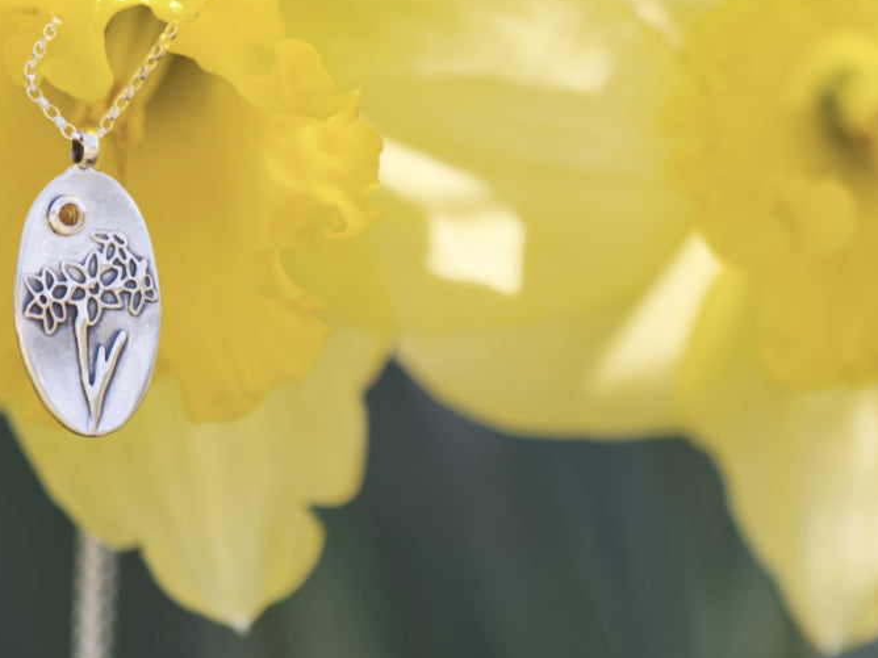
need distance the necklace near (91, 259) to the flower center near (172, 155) 2.6 centimeters.
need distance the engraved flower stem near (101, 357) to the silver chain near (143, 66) 2.6 centimeters.
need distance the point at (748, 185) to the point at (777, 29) 1.5 centimeters.
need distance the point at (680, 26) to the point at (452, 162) 3.2 centimeters.
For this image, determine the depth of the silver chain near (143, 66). 22.7 centimeters.
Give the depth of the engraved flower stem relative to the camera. 21.8 centimeters.
